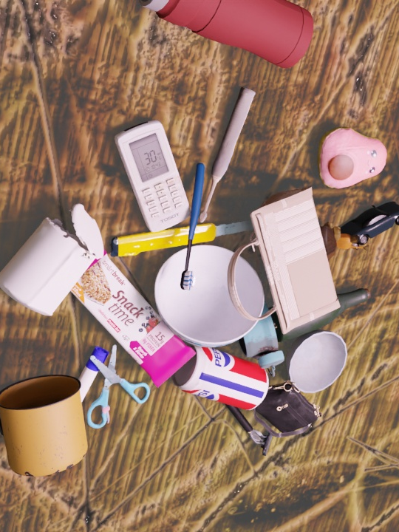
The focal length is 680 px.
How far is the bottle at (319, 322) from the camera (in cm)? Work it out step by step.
Opposite edges: (276, 330), (370, 297)
Real span: about 15.2 cm
Span in pixels = sqrt((370 - 276)^2 + (330 - 297)^2) = 100 px
Depth = focal length * real span / span in pixels = 680 * 15.2 / 100 = 103.4 cm
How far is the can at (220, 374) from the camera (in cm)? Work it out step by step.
Opposite edges: (180, 367), (266, 393)
Real span: about 13.0 cm
Span in pixels = sqrt((266 - 180)^2 + (393 - 367)^2) = 90 px
Depth = focal length * real span / span in pixels = 680 * 13.0 / 90 = 98.2 cm
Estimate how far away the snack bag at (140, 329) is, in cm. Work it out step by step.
Opposite edges: (86, 270), (177, 370)
Real span: about 17.7 cm
Span in pixels = sqrt((177 - 86)^2 + (370 - 270)^2) = 135 px
Depth = focal length * real span / span in pixels = 680 * 17.7 / 135 = 89.2 cm
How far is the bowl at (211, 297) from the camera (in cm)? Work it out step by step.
Opposite edges: (154, 296), (265, 296)
Real span: about 14.9 cm
Span in pixels = 265 - 154 = 111 px
Depth = focal length * real span / span in pixels = 680 * 14.9 / 111 = 91.3 cm
